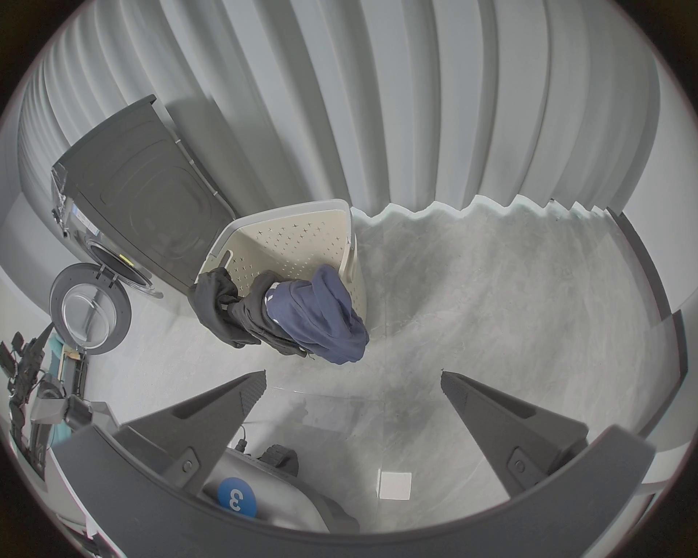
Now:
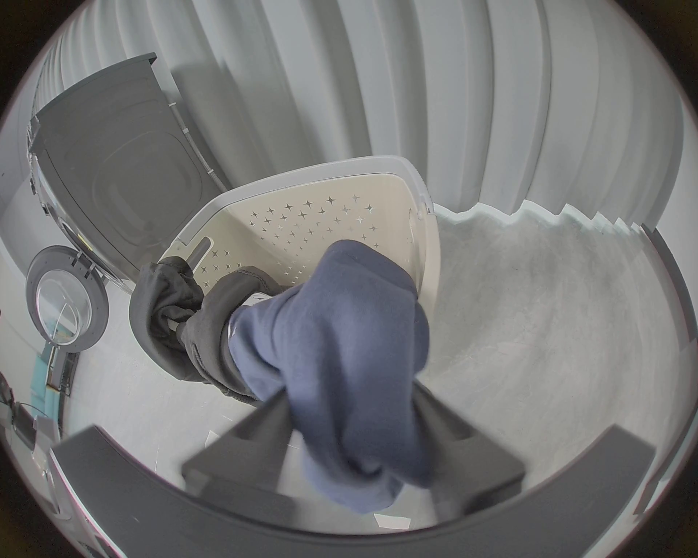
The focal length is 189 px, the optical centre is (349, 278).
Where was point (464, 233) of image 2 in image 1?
[419, 228]
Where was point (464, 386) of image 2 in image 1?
[410, 341]
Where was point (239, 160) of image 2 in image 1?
[236, 180]
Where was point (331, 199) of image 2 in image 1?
[309, 223]
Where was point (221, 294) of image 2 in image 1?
[258, 284]
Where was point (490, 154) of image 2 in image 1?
[439, 163]
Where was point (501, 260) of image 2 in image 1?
[447, 249]
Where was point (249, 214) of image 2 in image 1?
[256, 232]
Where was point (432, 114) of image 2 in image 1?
[387, 137]
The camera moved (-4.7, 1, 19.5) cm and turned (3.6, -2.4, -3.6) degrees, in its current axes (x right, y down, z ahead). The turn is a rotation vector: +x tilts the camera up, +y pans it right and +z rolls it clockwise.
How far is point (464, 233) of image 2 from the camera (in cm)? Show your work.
Same point in image 1: (419, 228)
Lens distortion: too large to triangulate
Depth ≈ 58.4 cm
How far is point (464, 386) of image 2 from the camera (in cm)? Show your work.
Same point in image 1: (410, 341)
Lens distortion: too large to triangulate
Depth ≈ 32.5 cm
